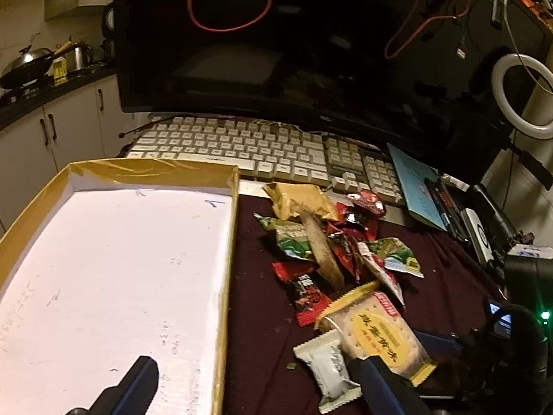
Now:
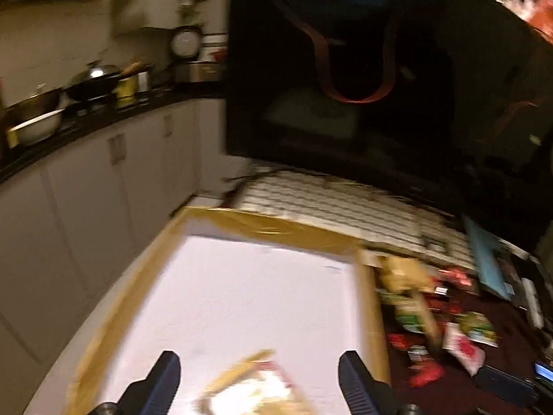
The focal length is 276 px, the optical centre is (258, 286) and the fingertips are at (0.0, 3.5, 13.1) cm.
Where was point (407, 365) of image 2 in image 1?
[294, 299]
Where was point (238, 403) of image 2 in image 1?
[88, 347]
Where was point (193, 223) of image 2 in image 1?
[74, 179]
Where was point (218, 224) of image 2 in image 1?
[98, 175]
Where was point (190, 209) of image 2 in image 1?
[71, 165]
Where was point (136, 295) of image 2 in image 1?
[7, 255]
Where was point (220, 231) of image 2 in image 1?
[101, 182]
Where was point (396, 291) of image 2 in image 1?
[284, 218]
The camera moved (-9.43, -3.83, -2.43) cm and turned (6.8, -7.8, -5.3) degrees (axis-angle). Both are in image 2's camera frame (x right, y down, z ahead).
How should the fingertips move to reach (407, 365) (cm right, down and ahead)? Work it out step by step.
Match in image 1: (294, 299)
Lens distortion: too large to triangulate
Depth ≈ 24.7 cm
Right of the camera ≈ 15.5 cm
Down from the camera ≈ 8.1 cm
Offset = (right, down, depth) − fingertips = (15.5, 8.1, 24.7) − (0.0, 3.5, 13.1) = (15.5, 4.6, 11.6) cm
Is that point where the fingertips would close? no
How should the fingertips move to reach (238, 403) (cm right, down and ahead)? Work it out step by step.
Match in image 1: (88, 347)
Lens distortion: too large to triangulate
Depth ≈ 18.8 cm
Right of the camera ≈ -1.4 cm
Down from the camera ≈ 8.5 cm
Offset = (right, down, depth) − fingertips = (-1.4, 8.5, 18.8) − (0.0, 3.5, 13.1) = (-1.4, 5.0, 5.7) cm
Is that point where the fingertips would close? no
